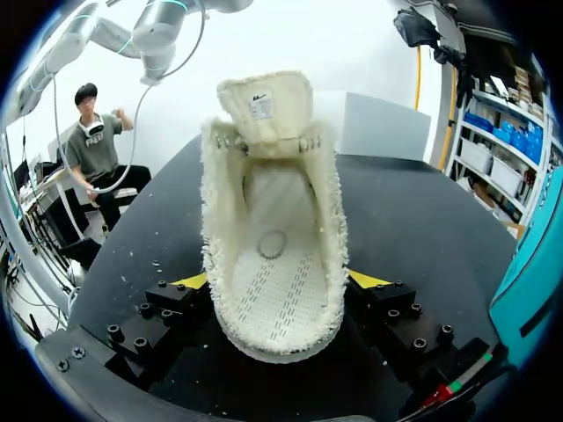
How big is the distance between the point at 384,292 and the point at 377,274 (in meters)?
0.070

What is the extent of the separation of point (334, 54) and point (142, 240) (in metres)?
1.774

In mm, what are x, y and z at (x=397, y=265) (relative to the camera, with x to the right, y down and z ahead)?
(100, 50, 134)

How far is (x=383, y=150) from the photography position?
1.293ft

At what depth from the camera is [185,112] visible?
4.201 feet

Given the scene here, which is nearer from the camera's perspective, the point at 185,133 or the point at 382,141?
the point at 382,141

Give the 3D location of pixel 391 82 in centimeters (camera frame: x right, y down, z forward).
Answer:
(107.2, -123.9, 126.9)

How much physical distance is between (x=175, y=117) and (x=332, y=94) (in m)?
1.487

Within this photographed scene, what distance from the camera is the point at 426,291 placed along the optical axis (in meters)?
0.107

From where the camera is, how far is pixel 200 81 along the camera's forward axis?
1.153 m

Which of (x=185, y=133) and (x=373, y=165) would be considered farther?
(x=185, y=133)

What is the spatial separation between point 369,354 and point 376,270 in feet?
0.236

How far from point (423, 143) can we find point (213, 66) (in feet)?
5.042

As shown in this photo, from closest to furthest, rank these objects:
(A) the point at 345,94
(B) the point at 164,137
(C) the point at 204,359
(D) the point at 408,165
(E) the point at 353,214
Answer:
(C) the point at 204,359 → (E) the point at 353,214 → (A) the point at 345,94 → (D) the point at 408,165 → (B) the point at 164,137

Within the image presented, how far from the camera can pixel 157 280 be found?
11.6cm

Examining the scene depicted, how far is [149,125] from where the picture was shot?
4.119 feet

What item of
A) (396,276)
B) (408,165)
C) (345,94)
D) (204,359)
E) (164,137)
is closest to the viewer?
(204,359)

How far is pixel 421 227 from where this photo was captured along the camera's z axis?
0.177 metres

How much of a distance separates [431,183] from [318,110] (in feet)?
1.164

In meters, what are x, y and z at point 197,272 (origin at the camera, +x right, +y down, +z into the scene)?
(-0.066, 0.050, 0.128)

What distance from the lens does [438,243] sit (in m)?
0.152

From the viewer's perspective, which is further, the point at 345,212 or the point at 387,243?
the point at 345,212

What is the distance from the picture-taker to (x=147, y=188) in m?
0.249
